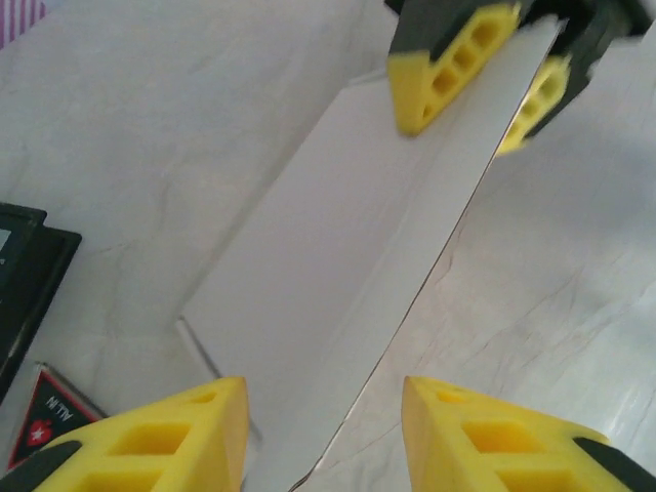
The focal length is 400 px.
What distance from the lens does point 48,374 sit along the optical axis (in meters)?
0.263

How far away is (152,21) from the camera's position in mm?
398

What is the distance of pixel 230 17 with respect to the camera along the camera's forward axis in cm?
39.2

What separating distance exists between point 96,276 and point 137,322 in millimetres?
51

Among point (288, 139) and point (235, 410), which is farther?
point (288, 139)

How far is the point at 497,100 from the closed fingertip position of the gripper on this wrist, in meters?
0.129

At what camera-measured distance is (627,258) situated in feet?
0.901

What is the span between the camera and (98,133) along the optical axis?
0.347m

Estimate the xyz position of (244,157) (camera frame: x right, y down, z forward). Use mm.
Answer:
(-63, -73, 327)

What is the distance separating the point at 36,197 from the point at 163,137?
0.369 feet

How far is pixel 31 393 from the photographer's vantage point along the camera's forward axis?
0.852 ft

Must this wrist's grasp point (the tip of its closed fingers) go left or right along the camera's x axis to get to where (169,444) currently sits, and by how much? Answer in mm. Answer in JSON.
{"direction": "left", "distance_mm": 28}

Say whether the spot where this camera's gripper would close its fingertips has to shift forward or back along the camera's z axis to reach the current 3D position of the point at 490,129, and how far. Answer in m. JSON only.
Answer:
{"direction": "forward", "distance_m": 0.056}

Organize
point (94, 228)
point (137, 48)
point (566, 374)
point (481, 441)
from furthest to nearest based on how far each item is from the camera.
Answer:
point (137, 48) > point (94, 228) > point (566, 374) > point (481, 441)

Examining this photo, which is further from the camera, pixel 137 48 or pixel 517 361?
pixel 137 48

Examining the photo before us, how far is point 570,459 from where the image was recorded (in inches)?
2.27

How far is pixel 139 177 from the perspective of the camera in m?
0.326

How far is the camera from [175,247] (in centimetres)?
30.0

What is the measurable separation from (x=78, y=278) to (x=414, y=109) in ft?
0.866

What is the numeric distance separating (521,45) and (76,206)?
32.3cm

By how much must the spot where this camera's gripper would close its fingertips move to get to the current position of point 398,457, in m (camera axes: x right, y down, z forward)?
(0.044, 0.090, 0.145)

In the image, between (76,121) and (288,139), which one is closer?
(288,139)

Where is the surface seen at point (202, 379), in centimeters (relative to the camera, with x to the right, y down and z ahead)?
(-7.8, 8.7, 26.2)

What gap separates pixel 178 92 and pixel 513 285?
318 mm

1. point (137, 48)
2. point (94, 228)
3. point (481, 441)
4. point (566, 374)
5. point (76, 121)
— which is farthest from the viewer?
point (137, 48)

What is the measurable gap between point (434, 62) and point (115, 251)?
10.10 inches

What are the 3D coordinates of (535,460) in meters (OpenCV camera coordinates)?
(0.031, 0.031, 0.058)
